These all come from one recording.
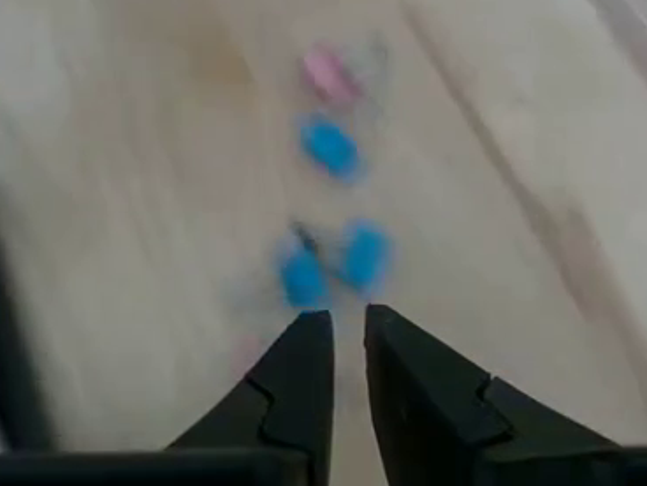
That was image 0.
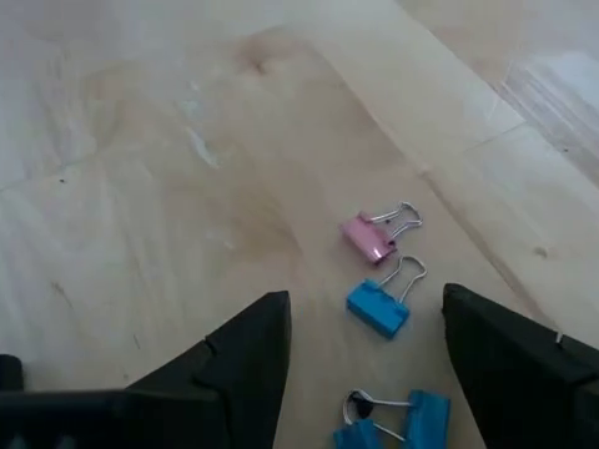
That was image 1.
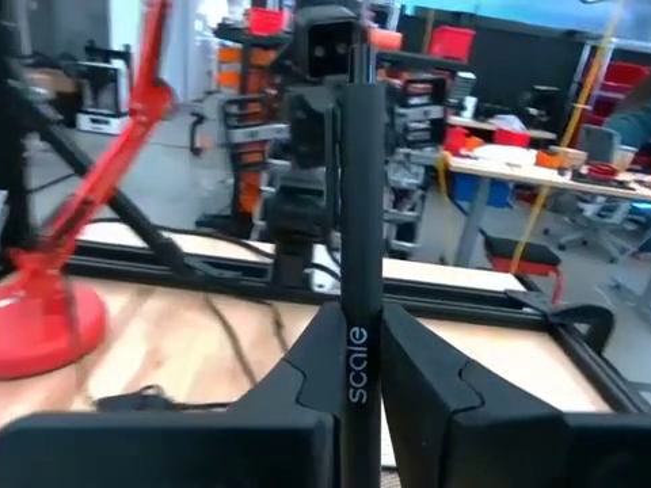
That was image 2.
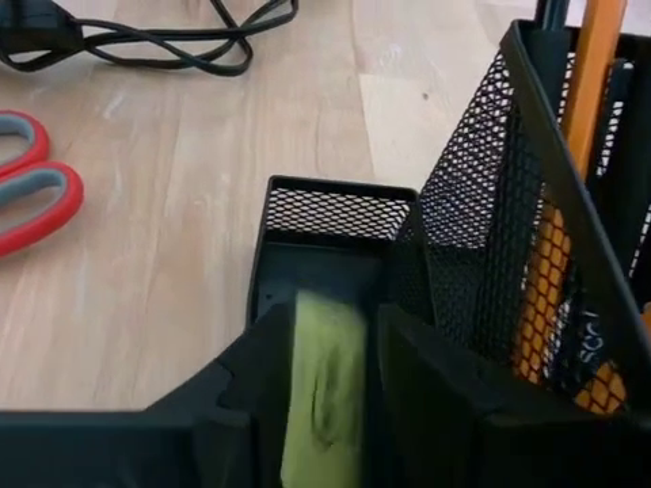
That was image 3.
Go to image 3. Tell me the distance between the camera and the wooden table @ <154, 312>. Maybe 15.3 centimetres.
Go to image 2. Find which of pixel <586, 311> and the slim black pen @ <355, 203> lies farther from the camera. Pixel <586, 311> is more distant.
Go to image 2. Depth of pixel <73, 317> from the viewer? The depth is 44.1 centimetres.
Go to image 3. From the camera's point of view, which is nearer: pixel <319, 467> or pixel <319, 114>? Pixel <319, 467> is in front.
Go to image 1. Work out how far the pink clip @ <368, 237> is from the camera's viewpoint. 12.2 centimetres.
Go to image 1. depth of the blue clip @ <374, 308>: Roughly 10.8 centimetres.
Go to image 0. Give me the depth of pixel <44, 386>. Its depth is about 14.1 centimetres.
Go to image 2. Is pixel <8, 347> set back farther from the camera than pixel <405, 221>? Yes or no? No.
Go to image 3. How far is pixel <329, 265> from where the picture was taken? That's 17.3 centimetres.
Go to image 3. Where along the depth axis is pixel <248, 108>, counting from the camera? It's roughly 21.8 centimetres from the lens.
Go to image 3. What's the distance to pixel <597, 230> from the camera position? 7.2 centimetres.
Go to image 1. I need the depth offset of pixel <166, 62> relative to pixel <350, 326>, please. Estimated 6.2 centimetres.
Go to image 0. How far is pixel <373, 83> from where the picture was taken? Maybe 15.7 centimetres.
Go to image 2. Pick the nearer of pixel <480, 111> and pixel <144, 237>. Pixel <144, 237> is closer.
